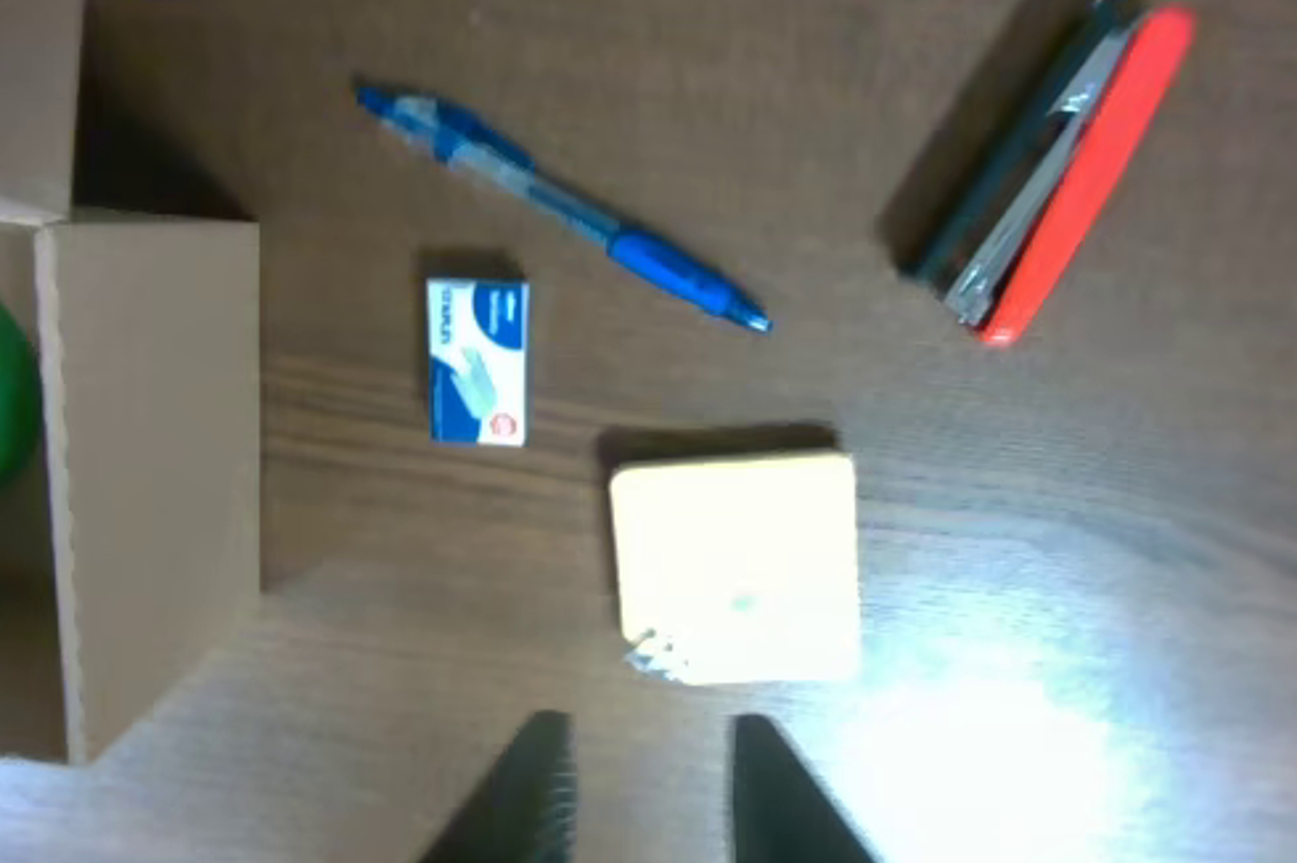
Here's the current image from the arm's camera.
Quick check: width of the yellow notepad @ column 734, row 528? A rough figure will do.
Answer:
0.08 m.
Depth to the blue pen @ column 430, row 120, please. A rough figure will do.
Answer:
0.26 m.
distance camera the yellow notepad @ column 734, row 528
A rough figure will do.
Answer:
0.29 m.
